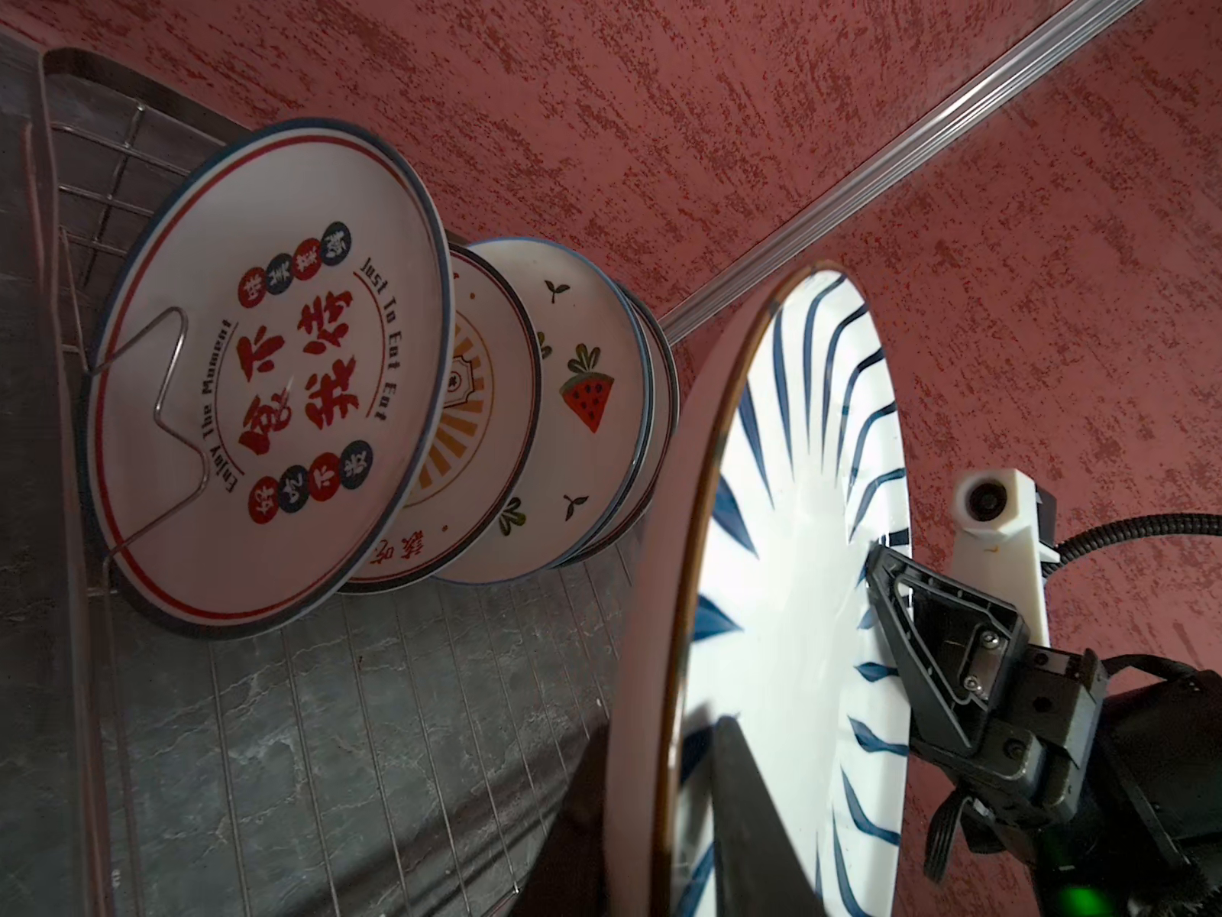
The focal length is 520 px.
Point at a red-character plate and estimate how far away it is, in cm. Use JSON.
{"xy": [296, 243], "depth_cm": 23.3}
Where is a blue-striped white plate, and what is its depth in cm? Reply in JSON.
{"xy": [774, 651], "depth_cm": 13.2}
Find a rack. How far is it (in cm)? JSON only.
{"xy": [331, 766], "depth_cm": 26.8}
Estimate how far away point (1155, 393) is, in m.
0.55
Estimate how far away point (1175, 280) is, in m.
0.55
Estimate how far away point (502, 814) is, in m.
0.33
